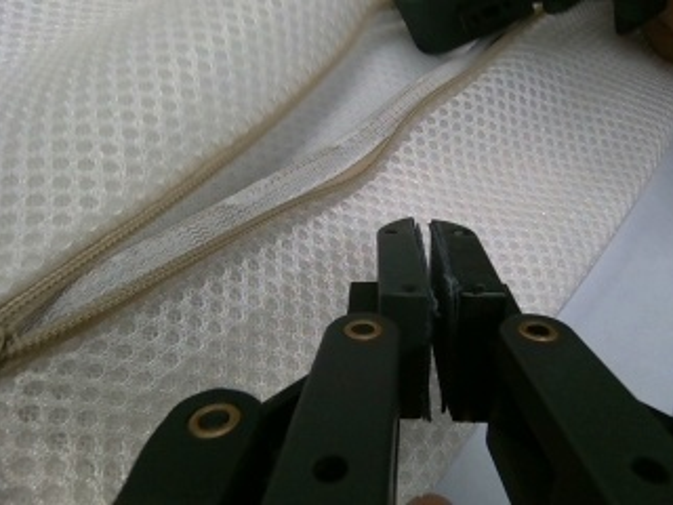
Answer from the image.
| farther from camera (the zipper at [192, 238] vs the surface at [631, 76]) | surface at [631, 76] |
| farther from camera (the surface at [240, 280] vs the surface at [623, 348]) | surface at [623, 348] |
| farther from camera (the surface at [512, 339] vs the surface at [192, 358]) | surface at [192, 358] |
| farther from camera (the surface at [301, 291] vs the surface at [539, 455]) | surface at [301, 291] |
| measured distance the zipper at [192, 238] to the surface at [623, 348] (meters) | 0.125 |
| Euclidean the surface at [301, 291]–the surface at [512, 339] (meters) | 0.048 |
